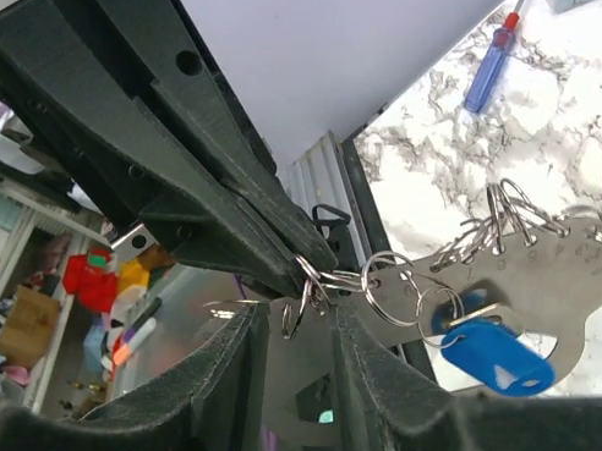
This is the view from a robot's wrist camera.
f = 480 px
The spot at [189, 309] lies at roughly 0.791 m from the camera.
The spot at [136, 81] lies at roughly 0.163 m from the camera.
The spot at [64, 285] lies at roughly 2.351 m from the camera.
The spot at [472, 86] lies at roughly 0.514 m from the camera.
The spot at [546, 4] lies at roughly 0.514 m from the camera.
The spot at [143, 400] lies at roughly 0.076 m from the camera.
